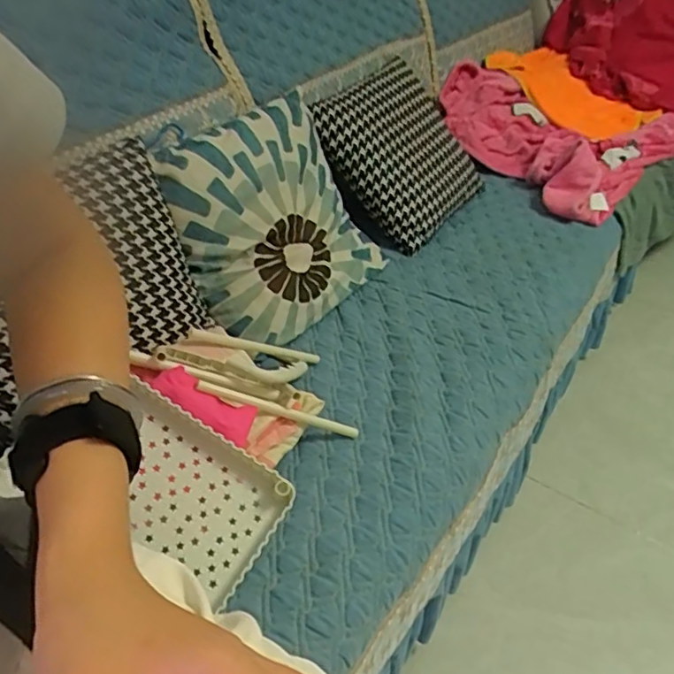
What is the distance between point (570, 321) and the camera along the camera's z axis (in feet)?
3.657

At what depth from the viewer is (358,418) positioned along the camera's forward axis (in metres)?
0.864

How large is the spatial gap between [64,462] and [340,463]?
0.550 metres

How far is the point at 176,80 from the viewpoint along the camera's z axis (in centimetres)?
97.4

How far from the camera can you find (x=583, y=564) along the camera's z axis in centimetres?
114.0

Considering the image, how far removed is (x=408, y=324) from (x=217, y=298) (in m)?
0.324

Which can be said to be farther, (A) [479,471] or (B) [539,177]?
(B) [539,177]

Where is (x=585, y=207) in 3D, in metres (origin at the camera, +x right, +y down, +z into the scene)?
(0.542, -0.283, 1.318)

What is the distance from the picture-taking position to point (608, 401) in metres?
1.431

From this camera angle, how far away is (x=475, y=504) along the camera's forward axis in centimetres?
83.8

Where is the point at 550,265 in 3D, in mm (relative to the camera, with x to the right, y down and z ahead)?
(422, -141, 1192)

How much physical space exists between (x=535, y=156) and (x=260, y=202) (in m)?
0.863

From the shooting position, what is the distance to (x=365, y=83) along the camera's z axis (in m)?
1.353

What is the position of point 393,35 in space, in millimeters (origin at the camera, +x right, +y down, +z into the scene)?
(138, -742, 1487)

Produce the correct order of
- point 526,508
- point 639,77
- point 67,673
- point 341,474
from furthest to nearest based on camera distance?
point 639,77, point 526,508, point 341,474, point 67,673

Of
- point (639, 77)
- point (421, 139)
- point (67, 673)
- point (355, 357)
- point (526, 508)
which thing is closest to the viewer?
point (67, 673)

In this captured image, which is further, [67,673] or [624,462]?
[624,462]

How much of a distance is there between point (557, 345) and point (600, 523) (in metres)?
0.403

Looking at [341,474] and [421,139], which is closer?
[341,474]

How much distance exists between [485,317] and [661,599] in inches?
24.00

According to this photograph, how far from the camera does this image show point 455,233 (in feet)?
4.218

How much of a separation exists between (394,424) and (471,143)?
100.3 cm

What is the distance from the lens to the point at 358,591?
67.4 centimetres
